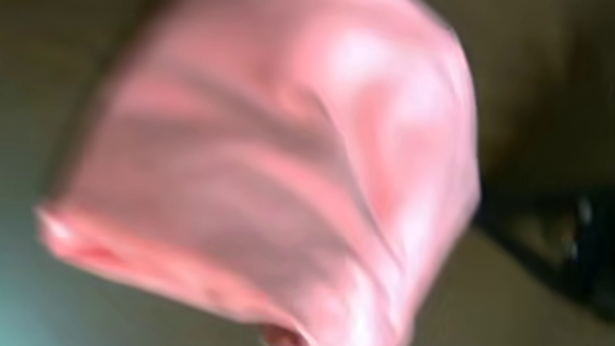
range delta the surface at (422, 304) minus the surface at (604, 270) = 5.2 cm
farther from viewpoint the surface at (255, 87) vs the surface at (573, 177) = The surface at (573, 177)
depth separation the surface at (179, 93) to the surface at (574, 61) = 17.8 cm
the surface at (573, 177) → the surface at (179, 93) length = 30.9 cm
the surface at (427, 39) depth estimate = 22.6 cm
3D dist the surface at (255, 87) to the surface at (604, 270) = 20.4 cm
